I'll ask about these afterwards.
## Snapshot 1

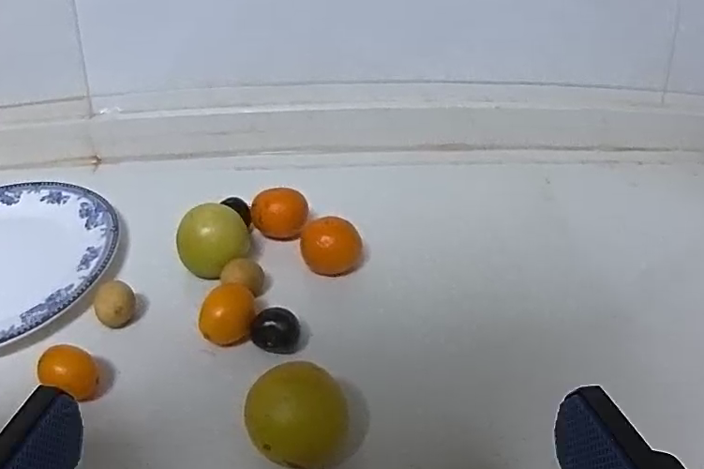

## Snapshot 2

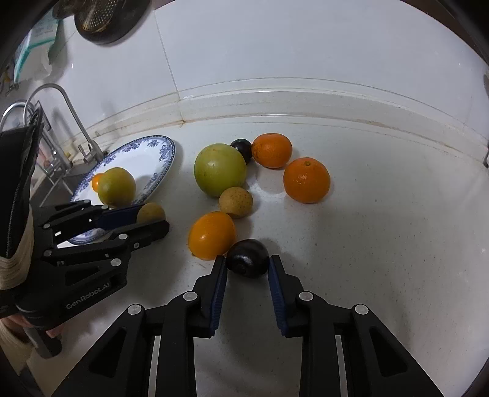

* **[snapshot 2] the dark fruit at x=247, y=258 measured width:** 0.03 m
